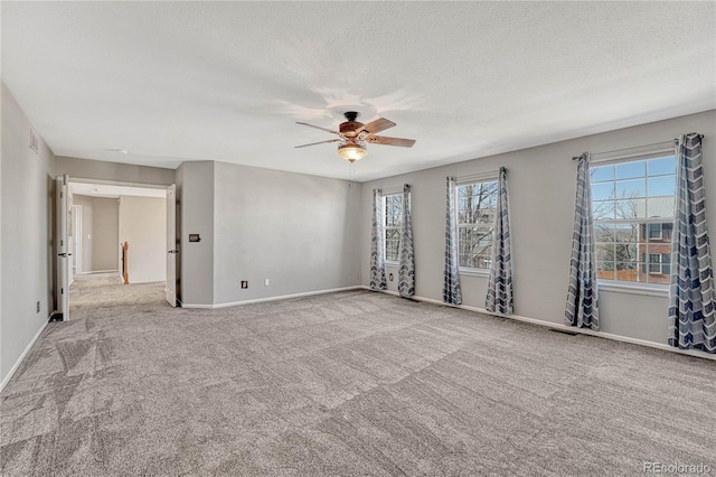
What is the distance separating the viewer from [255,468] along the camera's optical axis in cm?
180

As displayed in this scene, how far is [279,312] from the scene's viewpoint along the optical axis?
5348 millimetres

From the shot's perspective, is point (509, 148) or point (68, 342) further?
point (509, 148)

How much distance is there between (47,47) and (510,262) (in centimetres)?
542

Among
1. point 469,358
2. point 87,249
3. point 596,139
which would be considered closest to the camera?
point 469,358

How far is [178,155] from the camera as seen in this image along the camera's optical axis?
17.1 feet

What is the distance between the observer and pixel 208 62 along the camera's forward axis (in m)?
2.42

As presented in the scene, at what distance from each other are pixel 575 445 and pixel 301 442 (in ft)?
5.59

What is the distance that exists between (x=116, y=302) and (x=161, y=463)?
539cm

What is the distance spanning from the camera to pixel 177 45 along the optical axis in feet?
7.21

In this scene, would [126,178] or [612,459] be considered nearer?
[612,459]

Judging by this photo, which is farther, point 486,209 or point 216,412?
point 486,209

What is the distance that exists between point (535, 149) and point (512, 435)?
13.0ft

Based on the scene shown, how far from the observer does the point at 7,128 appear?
285 centimetres

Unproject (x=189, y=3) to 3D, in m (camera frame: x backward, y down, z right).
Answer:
(-1.82, -1.31, -0.94)

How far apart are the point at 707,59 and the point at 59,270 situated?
7.88 metres

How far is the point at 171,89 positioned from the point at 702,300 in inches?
217

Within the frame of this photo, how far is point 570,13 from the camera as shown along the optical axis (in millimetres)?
1928

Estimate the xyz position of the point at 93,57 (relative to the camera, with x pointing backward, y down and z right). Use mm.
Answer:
(-2357, -1303, -1908)

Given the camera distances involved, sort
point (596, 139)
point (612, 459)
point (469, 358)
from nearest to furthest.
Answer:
point (612, 459) → point (469, 358) → point (596, 139)

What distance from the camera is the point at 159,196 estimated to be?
9.52 metres

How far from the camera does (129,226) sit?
361 inches

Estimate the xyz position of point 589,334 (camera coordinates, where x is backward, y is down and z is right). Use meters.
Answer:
(-4.16, 1.22, 2.94)
